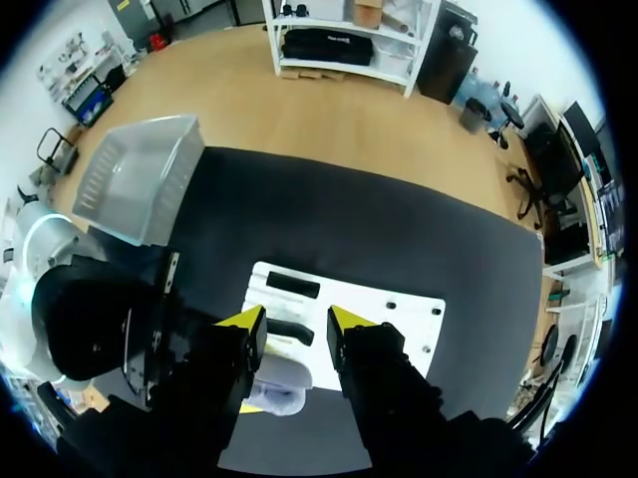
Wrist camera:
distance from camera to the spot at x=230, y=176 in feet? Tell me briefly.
I'd say 1.1ft.
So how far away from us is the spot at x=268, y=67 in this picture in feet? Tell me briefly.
Maybe 5.0ft.
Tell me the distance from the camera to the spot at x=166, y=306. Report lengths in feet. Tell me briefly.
It's about 0.4ft away.
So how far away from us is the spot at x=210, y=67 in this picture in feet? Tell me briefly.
The camera is 5.3ft from the spot at x=210, y=67.
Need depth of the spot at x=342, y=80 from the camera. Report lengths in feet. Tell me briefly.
4.7ft.
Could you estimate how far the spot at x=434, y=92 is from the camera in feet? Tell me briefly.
The depth is 4.3ft.
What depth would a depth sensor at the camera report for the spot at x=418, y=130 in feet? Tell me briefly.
Looks like 4.2ft.
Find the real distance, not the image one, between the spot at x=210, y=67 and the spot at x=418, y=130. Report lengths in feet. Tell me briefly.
Straight line: 7.2ft.
